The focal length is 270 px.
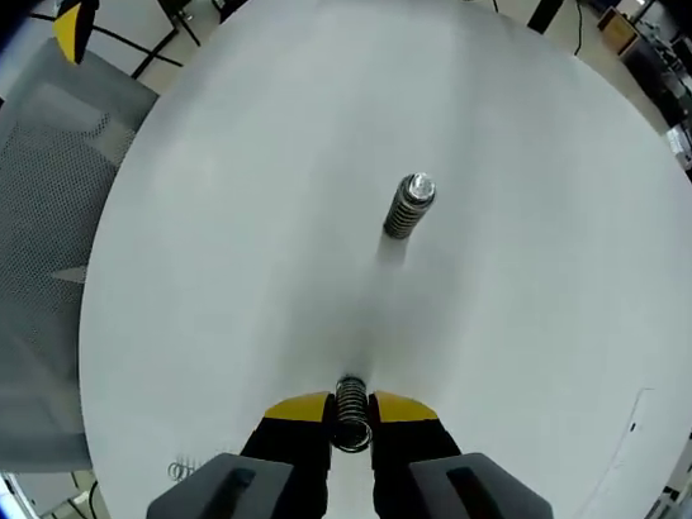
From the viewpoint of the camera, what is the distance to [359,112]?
16.8cm

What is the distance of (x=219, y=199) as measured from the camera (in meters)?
0.16

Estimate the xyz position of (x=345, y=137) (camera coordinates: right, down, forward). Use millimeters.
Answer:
(0, -81, 165)

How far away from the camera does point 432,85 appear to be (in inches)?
6.80

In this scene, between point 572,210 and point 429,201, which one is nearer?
point 429,201

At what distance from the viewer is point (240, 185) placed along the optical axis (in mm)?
161

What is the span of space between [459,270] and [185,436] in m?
0.22

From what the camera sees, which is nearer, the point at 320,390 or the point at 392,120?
the point at 320,390

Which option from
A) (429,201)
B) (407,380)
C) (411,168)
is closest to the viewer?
(429,201)

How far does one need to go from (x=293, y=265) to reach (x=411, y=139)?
11.2 cm

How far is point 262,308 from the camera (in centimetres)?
14.8

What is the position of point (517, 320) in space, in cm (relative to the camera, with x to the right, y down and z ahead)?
(10.9, 3.7, 14.2)

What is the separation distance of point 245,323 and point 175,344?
57mm

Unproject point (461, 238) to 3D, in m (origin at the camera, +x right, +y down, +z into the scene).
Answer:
(0.070, -0.013, 0.152)

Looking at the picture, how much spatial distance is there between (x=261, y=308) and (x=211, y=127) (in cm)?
14.5

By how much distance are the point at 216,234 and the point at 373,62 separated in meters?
0.18

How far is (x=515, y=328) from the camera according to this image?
0.14 m

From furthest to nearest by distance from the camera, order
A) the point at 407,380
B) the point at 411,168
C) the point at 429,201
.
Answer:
the point at 411,168, the point at 407,380, the point at 429,201

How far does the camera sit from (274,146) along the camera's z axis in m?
0.17

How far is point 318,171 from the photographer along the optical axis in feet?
0.53

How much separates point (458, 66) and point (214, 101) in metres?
0.21

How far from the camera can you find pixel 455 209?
15.5 cm
